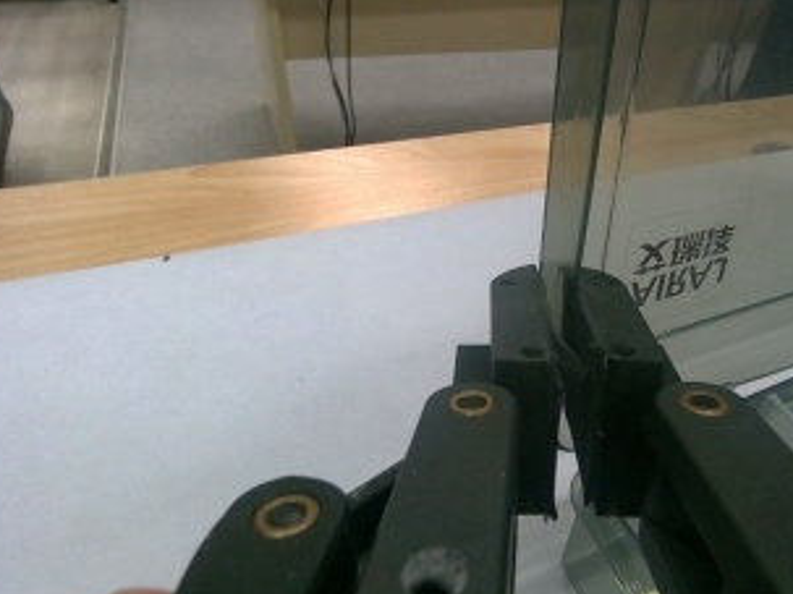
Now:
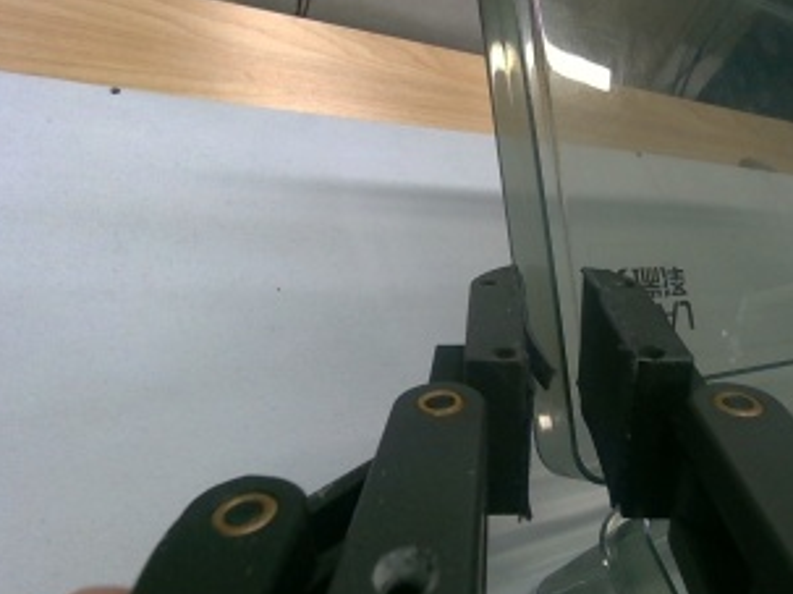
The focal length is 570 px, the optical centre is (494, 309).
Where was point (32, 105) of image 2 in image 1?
[110, 286]
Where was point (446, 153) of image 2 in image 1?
[438, 229]
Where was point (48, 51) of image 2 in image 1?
[126, 241]
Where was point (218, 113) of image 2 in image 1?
[244, 252]
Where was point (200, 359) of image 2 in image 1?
[243, 447]
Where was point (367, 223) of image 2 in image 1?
[372, 307]
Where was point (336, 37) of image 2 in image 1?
[344, 159]
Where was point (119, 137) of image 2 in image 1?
[171, 292]
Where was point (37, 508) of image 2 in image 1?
[134, 581]
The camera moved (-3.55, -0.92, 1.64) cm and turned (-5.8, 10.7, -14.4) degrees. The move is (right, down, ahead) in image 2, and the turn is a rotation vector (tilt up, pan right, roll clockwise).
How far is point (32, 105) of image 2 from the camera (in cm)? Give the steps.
Same point in image 1: (110, 286)
Lens distortion: small
Corrected for the turn = (110, 286) rotated by (5.8, -10.7, 14.4) degrees = (-48, 91)
Disparity in x = -48 - 32 = -80 px
Pixels from centre = -48 - 494 = -542 px
Depth = (focal length * move right - pixels from centre * move ahead) / disparity = (570 * (-3.55) - (-542) * 1.64) / (-80) = (-2023.5 - (-888.88)) / (-80) = -1134.62 / (-80) = 14.2 cm
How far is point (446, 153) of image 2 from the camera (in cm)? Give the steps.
Same point in image 1: (438, 229)
Lens distortion: small
Corrected for the turn = (438, 229) rotated by (5.8, -10.7, 14.4) degrees = (357, 140)
Disparity in x = 357 - 446 = -89 px
Pixels from centre = 357 - 494 = -137 px
Depth = (focal length * move right - pixels from centre * move ahead) / disparity = (570 * (-3.55) - (-137) * 1.64) / (-89) = (-2023.5 - (-224.68)) / (-89) = -1798.82 / (-89) = 20.2 cm
